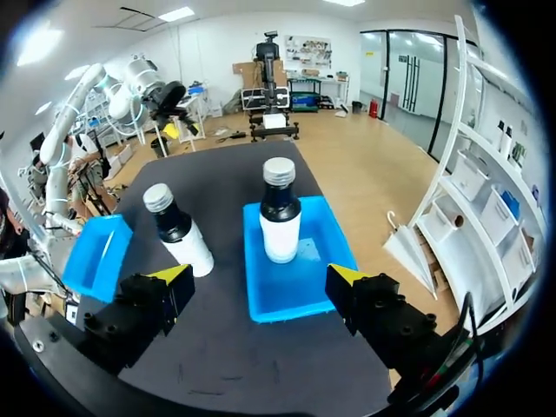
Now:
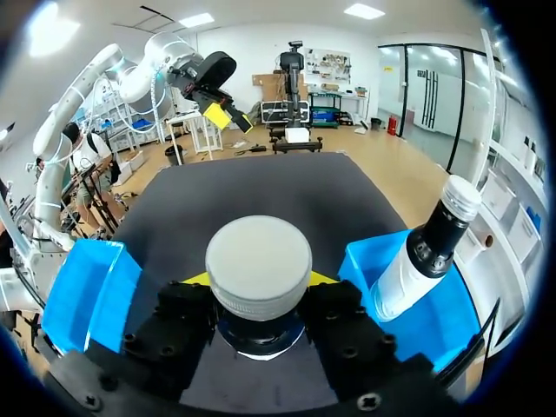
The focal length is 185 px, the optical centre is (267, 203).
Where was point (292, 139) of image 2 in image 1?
[269, 125]
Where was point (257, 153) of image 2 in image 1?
[236, 140]
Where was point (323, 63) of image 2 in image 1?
[303, 50]
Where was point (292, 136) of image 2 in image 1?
[269, 122]
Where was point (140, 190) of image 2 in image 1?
[129, 182]
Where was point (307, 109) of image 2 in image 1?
[286, 95]
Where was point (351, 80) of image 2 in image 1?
[332, 65]
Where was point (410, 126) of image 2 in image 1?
[392, 109]
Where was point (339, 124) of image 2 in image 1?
[319, 108]
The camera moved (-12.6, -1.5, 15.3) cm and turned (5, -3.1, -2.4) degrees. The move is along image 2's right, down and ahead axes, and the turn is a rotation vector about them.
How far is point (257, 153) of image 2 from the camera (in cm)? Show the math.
Match in image 1: (236, 140)
Lens distortion: small
Corrected for the turn = (236, 140) rotated by (-5, 3.1, 2.4) degrees = (249, 157)
Parallax in x = 249 - 257 = -8 px, too small to triangulate
Depth ≈ 255.0 cm
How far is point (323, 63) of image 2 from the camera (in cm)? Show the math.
Match in image 1: (303, 50)
Lens distortion: too large to triangulate
Depth ≈ 312.8 cm
